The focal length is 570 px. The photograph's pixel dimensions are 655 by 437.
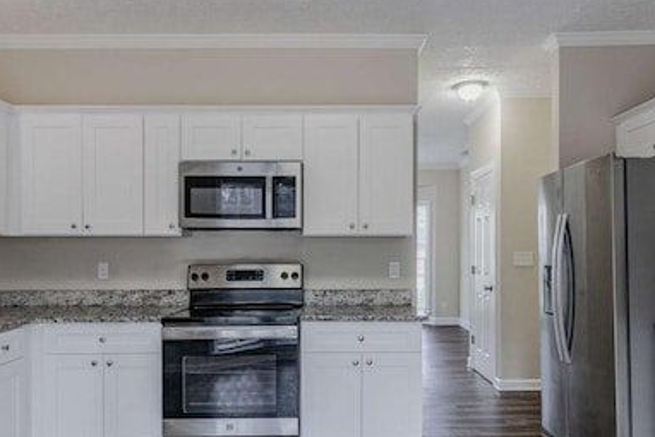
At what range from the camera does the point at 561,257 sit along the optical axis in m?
3.32

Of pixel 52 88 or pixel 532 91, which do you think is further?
pixel 532 91

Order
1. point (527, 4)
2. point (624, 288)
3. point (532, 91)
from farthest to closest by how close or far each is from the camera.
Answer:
point (532, 91)
point (527, 4)
point (624, 288)

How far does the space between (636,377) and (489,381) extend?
2.70m

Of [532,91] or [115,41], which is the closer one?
[115,41]

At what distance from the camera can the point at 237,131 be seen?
3641 mm

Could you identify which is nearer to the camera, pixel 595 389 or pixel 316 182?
pixel 595 389

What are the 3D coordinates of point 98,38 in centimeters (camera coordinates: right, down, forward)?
(-153, -120, 400)

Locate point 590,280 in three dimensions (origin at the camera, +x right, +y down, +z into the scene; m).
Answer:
(1.46, 0.34, 3.05)

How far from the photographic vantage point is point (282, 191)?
3540 millimetres

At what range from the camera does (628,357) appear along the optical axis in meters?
2.81

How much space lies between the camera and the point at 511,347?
198 inches

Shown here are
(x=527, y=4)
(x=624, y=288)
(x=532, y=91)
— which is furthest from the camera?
(x=532, y=91)

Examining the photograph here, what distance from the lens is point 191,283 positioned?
379cm

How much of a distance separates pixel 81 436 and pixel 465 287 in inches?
283

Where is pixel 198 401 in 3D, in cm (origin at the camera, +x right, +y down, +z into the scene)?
(-73, 104, 318)

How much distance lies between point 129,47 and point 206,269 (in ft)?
5.30

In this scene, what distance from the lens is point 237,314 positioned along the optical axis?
3336mm

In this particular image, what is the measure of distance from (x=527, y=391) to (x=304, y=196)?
9.59 feet

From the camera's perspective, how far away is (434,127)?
669 cm

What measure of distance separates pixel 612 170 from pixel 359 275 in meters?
1.73

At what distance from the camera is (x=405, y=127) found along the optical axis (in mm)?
3609

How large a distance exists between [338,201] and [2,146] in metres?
2.08
